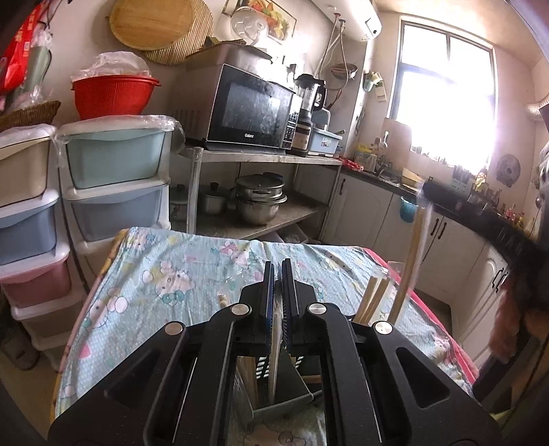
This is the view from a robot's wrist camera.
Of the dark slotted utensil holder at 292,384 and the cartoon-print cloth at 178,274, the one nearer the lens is the dark slotted utensil holder.
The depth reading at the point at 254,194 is 92 cm.
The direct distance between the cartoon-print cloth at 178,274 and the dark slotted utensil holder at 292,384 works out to 33 cm.
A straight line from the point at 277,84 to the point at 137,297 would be 84 cm long.
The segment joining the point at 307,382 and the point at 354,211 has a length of 143 cm.
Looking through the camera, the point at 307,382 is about 20 cm away.
